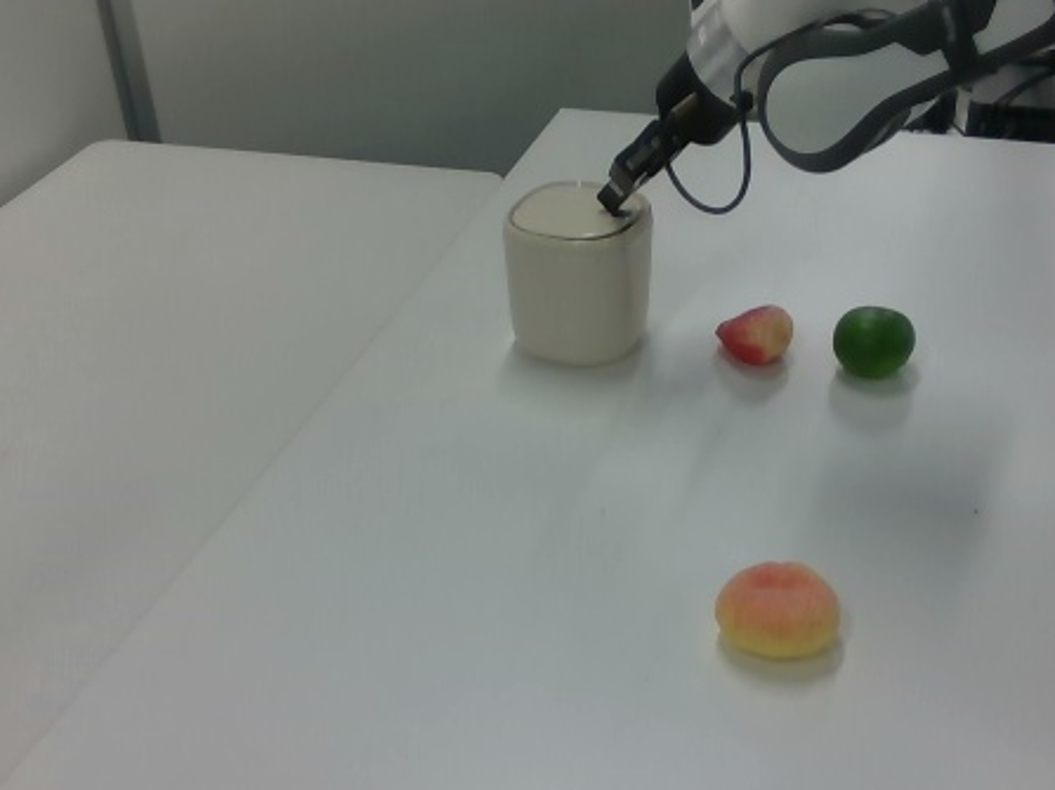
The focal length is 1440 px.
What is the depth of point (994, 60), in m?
0.970
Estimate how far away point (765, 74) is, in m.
1.068
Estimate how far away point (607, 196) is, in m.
1.329
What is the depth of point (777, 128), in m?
1.060
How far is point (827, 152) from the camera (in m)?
1.050
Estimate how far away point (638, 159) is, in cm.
123.9
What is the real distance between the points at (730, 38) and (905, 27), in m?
0.185
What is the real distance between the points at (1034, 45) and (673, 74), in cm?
33.3
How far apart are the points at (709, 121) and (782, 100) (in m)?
0.164
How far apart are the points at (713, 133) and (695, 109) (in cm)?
2.9
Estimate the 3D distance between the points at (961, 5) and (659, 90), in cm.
31.2
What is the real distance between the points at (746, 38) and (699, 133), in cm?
10.1
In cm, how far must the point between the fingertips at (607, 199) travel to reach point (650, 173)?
7.0
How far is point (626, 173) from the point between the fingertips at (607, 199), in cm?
9.4
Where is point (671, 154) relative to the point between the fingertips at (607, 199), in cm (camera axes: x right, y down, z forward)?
4.8, -2.1, -8.7
